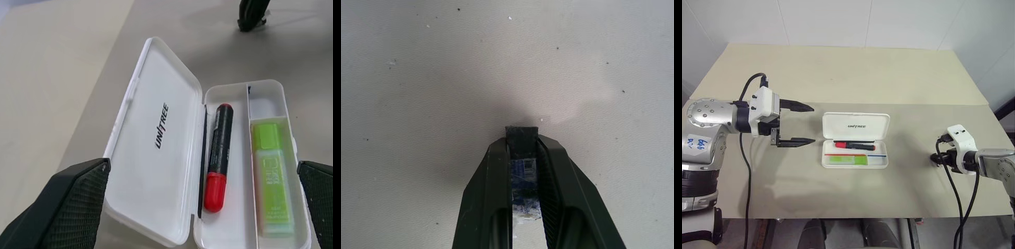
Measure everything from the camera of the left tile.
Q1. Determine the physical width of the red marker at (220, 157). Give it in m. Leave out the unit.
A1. 0.016

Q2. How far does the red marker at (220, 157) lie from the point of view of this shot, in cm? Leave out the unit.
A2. 25.5

